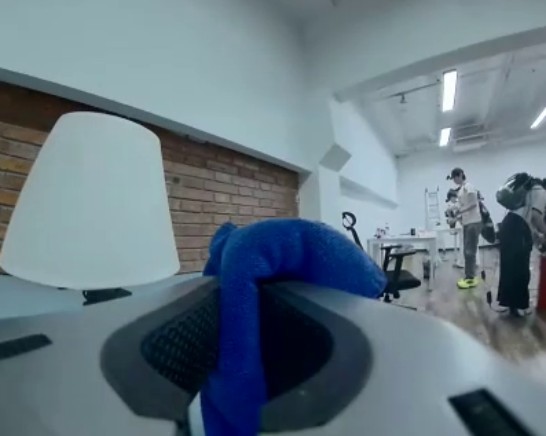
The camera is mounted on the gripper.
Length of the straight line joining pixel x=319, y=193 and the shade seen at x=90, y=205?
1.62 m
